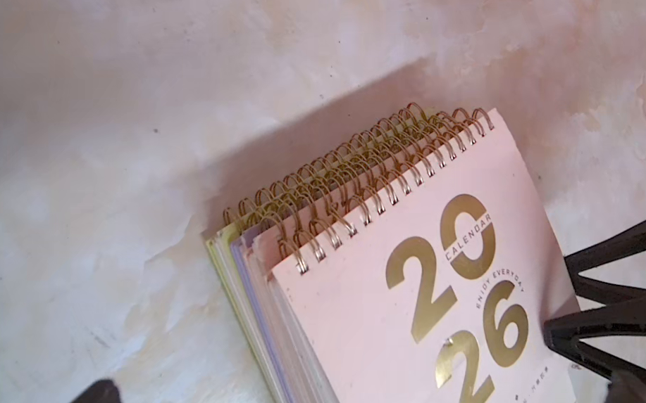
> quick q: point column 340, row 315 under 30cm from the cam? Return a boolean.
true
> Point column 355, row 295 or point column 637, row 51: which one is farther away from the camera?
point column 637, row 51
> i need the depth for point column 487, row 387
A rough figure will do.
23cm
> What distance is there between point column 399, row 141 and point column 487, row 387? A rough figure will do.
12cm
